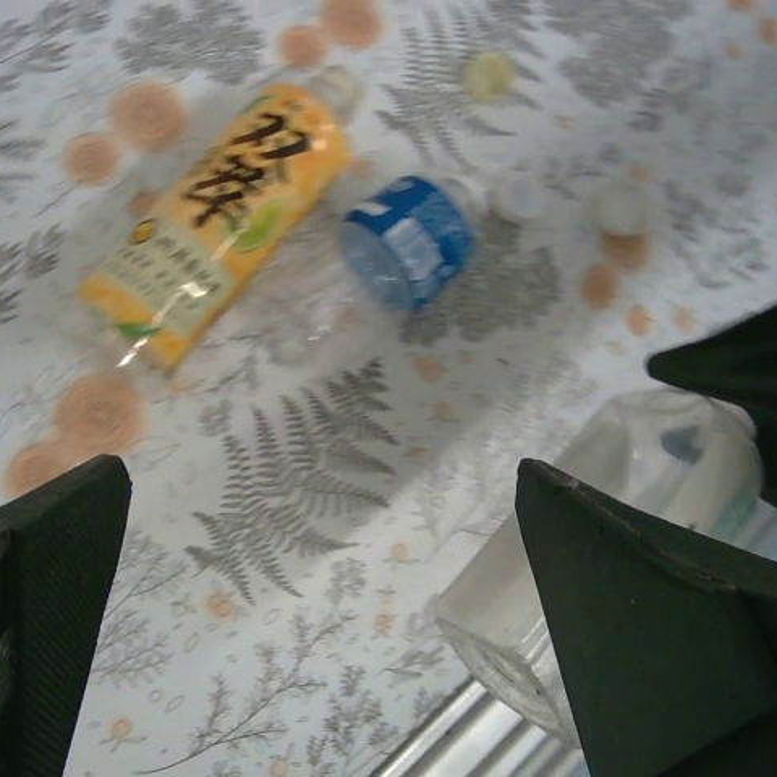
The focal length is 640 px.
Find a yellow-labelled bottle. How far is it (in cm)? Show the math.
Pixel: (216, 219)
Opposite edges: (174, 185), (261, 264)
Span in the image = √((261 - 174)² + (264 - 185)²) = 118 px
Actual span ≈ 5.7 cm
Depth = focal length × actual span / span in the image = 640 × 5.7 / 118 = 30.9 cm
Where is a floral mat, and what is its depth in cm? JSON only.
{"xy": [290, 470], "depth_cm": 36.4}
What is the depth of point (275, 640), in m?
0.354
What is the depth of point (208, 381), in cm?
35.6
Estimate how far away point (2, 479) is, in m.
0.324
